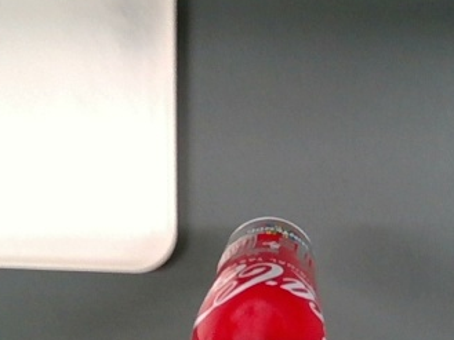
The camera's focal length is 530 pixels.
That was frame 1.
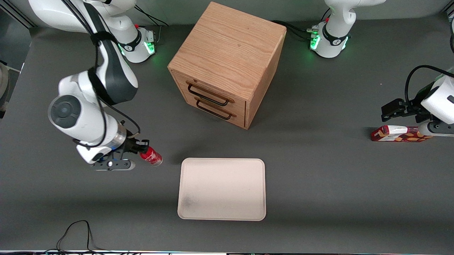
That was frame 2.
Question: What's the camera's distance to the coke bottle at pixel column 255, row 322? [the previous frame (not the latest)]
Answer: about 17.4 cm

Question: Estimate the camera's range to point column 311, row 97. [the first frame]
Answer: about 41.2 cm

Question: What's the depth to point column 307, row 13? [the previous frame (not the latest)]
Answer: about 40.9 cm

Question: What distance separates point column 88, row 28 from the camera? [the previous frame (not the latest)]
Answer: about 42.8 cm

